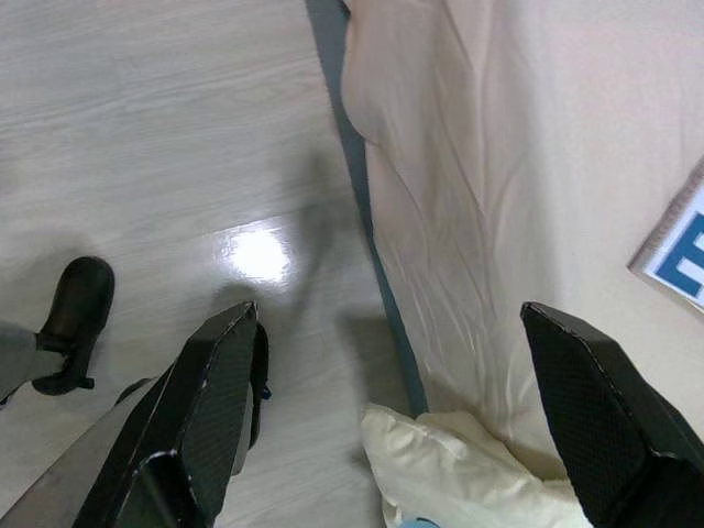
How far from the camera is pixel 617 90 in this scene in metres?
0.22

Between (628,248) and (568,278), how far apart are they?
0.03m

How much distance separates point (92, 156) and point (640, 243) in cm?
65.8

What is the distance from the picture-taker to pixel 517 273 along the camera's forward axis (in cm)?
27.1

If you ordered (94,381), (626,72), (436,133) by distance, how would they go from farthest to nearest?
(94,381) → (436,133) → (626,72)

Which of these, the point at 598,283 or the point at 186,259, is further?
the point at 186,259

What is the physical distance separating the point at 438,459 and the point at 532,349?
0.814 ft

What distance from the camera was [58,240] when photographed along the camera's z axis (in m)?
0.62

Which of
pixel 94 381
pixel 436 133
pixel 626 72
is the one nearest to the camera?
pixel 626 72

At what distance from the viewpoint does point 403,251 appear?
16.82 inches

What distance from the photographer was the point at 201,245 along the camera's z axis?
65.2 cm

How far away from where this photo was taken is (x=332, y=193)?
0.68m

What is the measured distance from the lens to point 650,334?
23.7 centimetres

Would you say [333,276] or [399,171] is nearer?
[399,171]

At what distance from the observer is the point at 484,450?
0.32 metres

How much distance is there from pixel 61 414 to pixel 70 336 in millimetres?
141

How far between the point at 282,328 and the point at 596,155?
539 millimetres

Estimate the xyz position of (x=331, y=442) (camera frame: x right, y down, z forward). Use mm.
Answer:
(-37, 301, 709)

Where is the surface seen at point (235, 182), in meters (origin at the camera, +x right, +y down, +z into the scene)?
(-0.174, -0.108, 0.652)

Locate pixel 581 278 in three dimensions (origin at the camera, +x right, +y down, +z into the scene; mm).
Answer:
(123, 13, 240)

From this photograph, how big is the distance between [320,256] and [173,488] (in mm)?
615

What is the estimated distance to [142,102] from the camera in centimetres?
62.2

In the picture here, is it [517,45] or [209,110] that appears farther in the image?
[209,110]
